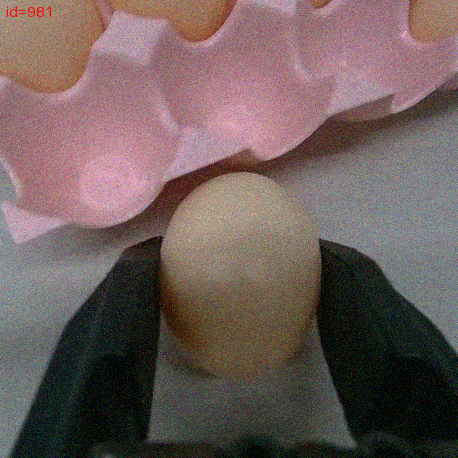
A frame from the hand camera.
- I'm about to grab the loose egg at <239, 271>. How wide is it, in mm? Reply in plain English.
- Measured across, the loose egg at <239, 271> comes to 36 millimetres.
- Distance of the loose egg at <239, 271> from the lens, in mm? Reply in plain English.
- In this image, the depth of the loose egg at <239, 271> is roughly 78 millimetres.
